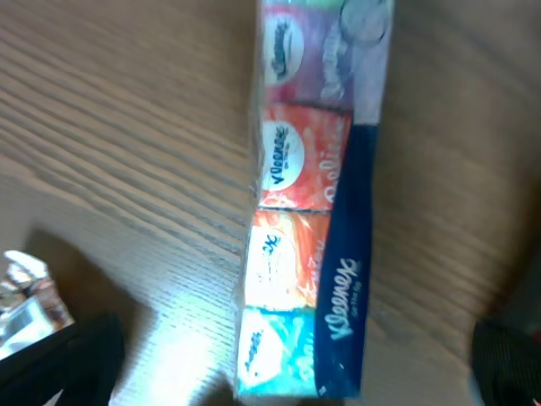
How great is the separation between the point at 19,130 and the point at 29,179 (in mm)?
32

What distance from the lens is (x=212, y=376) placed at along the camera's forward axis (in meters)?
0.260

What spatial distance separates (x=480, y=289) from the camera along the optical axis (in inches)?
10.30

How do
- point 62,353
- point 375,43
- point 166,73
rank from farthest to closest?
point 166,73 > point 375,43 > point 62,353

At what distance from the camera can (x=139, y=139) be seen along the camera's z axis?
0.812 feet

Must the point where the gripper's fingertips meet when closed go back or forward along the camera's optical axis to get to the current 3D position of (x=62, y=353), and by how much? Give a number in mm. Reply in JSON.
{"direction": "back", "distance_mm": 20}

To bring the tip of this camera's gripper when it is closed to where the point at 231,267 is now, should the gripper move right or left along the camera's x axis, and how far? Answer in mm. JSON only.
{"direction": "left", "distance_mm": 33}

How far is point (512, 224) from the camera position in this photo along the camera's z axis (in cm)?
25.9

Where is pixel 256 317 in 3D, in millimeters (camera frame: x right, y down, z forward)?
(-7, 62, 200)

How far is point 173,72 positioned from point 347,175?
138 mm

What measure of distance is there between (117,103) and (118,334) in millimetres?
189

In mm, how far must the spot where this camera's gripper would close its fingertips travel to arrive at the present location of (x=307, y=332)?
111

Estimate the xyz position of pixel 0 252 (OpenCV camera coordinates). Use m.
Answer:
(-0.175, 0.032, 0.250)

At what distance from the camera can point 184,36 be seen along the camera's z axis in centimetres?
24.4

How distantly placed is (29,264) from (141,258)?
0.065 meters

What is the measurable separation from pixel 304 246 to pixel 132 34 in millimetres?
177

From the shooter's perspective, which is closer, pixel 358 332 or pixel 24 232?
pixel 358 332

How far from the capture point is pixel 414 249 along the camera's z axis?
25.8 centimetres

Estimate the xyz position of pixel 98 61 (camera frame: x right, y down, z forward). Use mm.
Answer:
(-110, -91, 244)

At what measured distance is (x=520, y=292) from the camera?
25.4 cm

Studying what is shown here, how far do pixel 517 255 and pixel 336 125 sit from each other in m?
0.186

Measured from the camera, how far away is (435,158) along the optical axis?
9.99 inches

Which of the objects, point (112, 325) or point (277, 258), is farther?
point (277, 258)

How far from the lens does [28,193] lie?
0.814 ft

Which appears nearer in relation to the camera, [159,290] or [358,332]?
[358,332]

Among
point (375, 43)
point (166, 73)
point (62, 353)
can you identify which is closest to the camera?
point (62, 353)

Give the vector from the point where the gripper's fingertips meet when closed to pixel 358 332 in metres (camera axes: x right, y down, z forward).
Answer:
(0.044, 0.039, 0.107)
